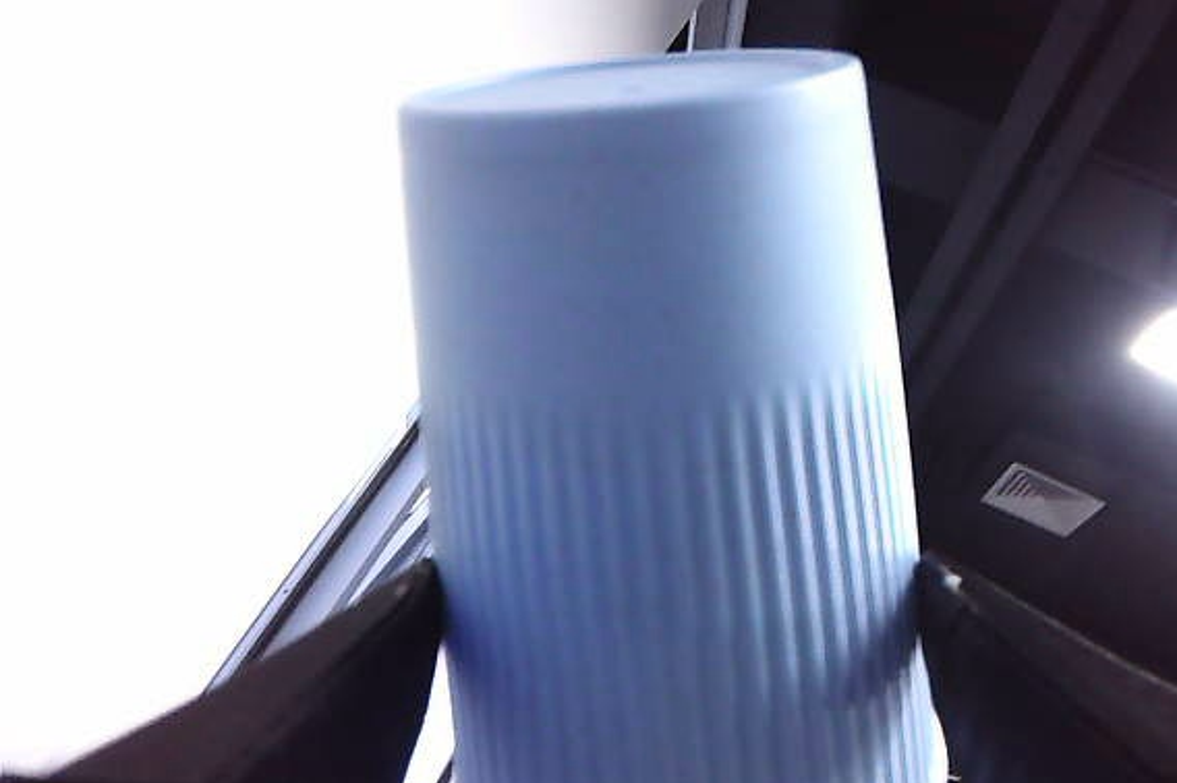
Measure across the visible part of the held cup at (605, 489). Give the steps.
Physical size ≈ 6.2 cm
Opposite edges: (430, 505), (909, 462)
Size in the image = √((909 − 430)² + (505 − 462)²) = 481 px
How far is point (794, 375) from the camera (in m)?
0.10
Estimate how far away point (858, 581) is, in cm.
11.3
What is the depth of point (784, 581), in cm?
10.7
